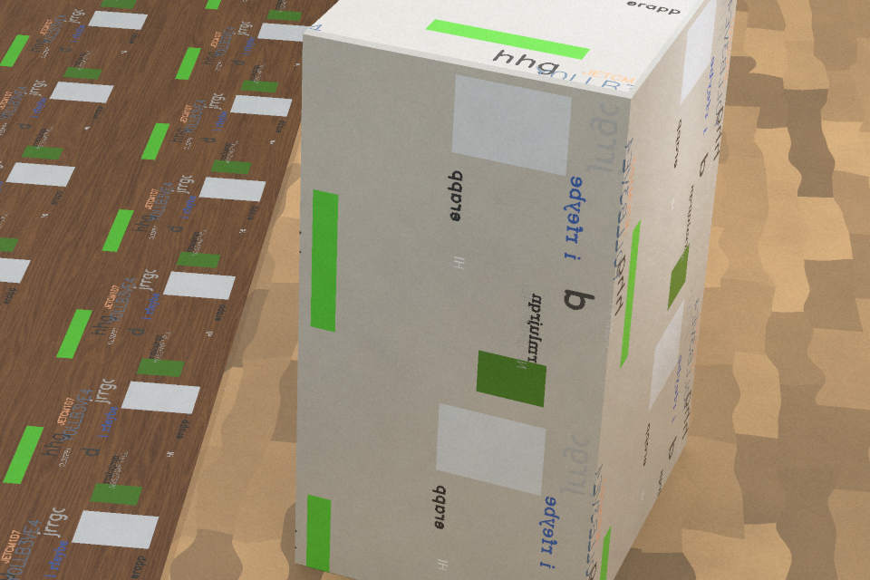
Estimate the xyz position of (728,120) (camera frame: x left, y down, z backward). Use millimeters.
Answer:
(-86, -49, -696)

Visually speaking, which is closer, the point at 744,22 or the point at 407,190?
the point at 407,190

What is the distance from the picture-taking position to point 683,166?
0.477 m

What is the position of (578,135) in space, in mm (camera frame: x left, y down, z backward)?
(-26, -28, -429)

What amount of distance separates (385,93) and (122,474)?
1780 millimetres

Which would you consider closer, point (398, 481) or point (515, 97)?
point (515, 97)

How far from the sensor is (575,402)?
0.456m

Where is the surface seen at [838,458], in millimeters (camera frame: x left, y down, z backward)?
(-92, 38, -545)

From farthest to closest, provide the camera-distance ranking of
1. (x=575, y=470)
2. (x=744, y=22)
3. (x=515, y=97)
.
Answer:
(x=744, y=22) > (x=575, y=470) > (x=515, y=97)

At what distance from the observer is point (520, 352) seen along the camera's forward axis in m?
0.455

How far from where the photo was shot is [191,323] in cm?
242.1

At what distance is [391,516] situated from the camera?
0.485 metres

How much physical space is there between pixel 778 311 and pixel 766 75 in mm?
143

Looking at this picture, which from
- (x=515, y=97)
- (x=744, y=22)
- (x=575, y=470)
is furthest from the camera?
(x=744, y=22)

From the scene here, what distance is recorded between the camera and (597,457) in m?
0.460

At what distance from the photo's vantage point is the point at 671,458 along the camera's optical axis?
1.748ft

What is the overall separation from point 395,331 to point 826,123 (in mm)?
270

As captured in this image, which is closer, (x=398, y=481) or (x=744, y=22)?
(x=398, y=481)

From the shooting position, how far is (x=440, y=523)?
481mm

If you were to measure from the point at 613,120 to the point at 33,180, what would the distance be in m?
2.304

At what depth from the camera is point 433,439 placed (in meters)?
0.472

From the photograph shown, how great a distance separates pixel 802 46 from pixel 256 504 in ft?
0.980
